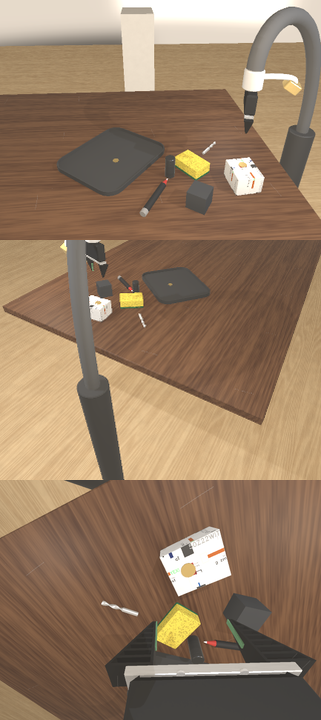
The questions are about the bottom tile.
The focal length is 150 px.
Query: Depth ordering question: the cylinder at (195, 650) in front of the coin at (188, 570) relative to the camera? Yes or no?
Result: No.
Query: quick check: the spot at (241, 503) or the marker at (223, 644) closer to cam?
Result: The spot at (241, 503).
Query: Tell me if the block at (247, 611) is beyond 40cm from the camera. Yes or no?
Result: No.
